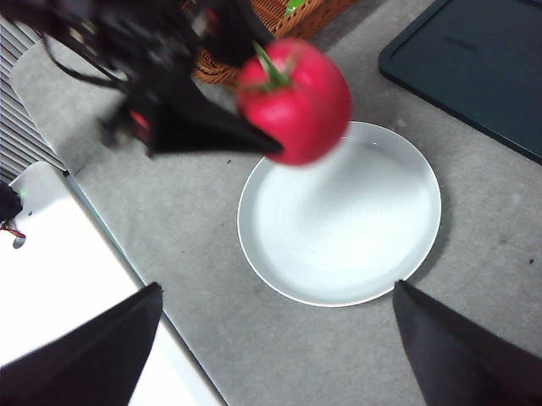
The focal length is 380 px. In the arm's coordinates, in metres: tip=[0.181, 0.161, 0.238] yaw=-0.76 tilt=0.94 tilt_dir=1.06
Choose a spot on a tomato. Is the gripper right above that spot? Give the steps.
Tomato: pixel (296, 101)
Going straight down, the gripper lands at: (365, 373)
Error right in the picture ≈ -0.004 m
Error up in the picture ≈ 0.125 m
Picture right, in the arm's axes = (cos(yaw), sin(yaw)) = (cos(-0.76), sin(-0.76)) = (0.725, -0.689)
Picture up, in the arm's axes = (-sin(yaw), cos(yaw)) = (0.689, 0.725)
Move = error right × picture right + error up × picture up = -0.004 × (0.725, -0.689) + 0.125 × (0.689, 0.725) = (0.083, 0.093) m
Goal = tip + move = (0.181, 0.161) + (0.083, 0.093) = (0.264, 0.254) m
Distance to move = √(0.083² + 0.093²) = 0.125 m
Lined up (within 0.02 m)? 0.125 ≥ 0.02, so no
